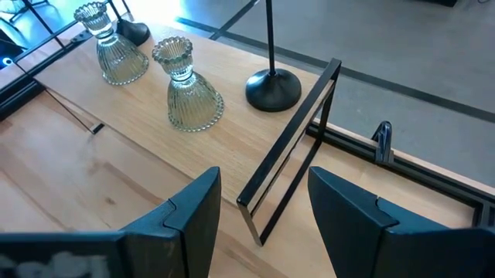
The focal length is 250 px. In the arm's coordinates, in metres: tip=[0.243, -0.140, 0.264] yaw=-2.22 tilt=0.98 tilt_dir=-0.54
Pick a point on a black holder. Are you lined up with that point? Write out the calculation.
Black holder: at (274, 84)
Spot straight below the gripper: (287, 271)
Offset right in the image ~ 0.005 m, after correcting for the viewing angle (in raw pixels, the point is left of the landing spot)
Offset up in the image ~ 0.174 m
Image right, in the arm's axes = (cos(yaw), sin(yaw)) = (cos(-2.22), sin(-2.22)) = (-0.605, -0.797)
Image up, in the arm's axes = (-sin(yaw), cos(yaw)) = (0.797, -0.605)
Move = offset right * image right + offset up * image up = 0.005 * (-0.605, -0.797) + 0.174 * (0.797, -0.605) = (0.136, -0.109) m
New position = tip + move = (0.243, -0.140) + (0.136, -0.109) = (0.379, -0.249) m
Length of the move = sqrt(0.136**2 + (-0.109)**2) = 0.174 m
Lined up (within 0.02 m)? 0.174 >= 0.02, so no
